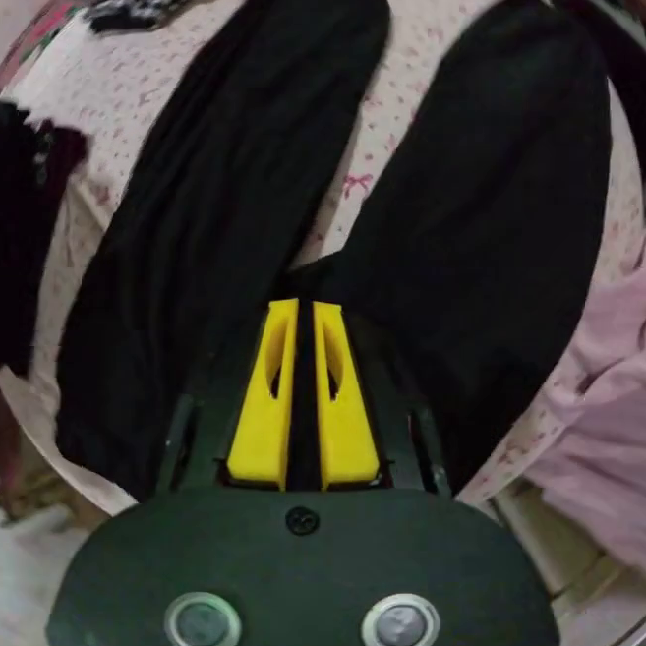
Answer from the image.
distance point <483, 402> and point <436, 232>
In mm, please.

155 mm

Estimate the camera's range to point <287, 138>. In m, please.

0.223 m

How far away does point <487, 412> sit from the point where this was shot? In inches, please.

8.7 in

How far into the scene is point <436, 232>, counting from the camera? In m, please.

0.215 m

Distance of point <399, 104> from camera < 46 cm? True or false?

true

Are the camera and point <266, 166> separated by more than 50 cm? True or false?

false

